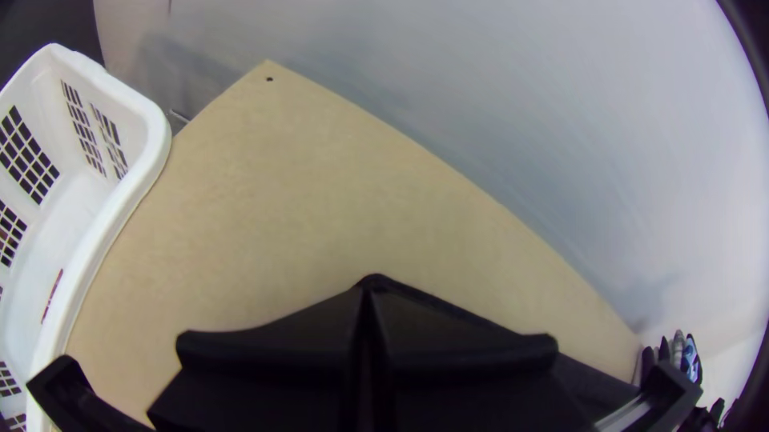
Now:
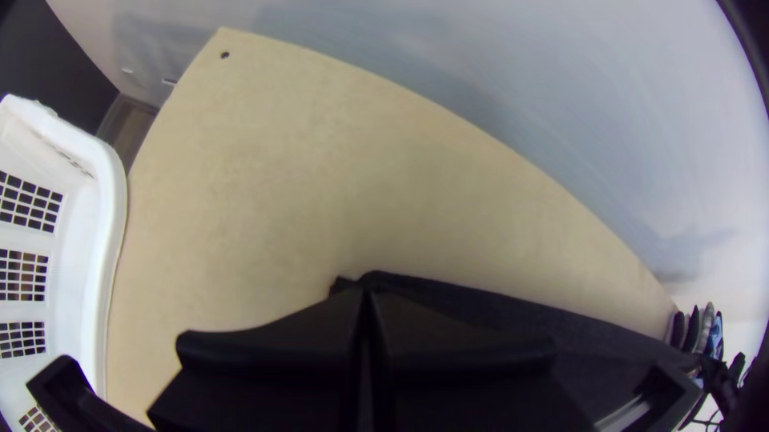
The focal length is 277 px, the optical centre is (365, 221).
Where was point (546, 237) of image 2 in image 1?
[506, 252]
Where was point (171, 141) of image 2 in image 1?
[219, 125]
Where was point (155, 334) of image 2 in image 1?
[156, 273]
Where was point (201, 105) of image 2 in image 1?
[247, 107]
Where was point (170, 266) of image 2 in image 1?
[194, 215]
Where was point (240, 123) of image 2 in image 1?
[277, 127]
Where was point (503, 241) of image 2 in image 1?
[470, 247]
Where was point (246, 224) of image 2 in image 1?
[271, 195]
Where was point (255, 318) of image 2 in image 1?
[264, 271]
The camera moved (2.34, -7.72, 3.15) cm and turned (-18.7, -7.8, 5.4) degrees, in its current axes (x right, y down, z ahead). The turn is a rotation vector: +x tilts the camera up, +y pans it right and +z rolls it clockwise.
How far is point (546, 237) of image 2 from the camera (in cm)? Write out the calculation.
Same point in image 1: (506, 252)
Lens distortion: too large to triangulate
Depth by eye ≈ 20.0 cm
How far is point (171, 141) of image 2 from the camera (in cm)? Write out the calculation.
Same point in image 1: (219, 125)
Lens distortion: too large to triangulate
Depth by eye ≈ 14.5 cm
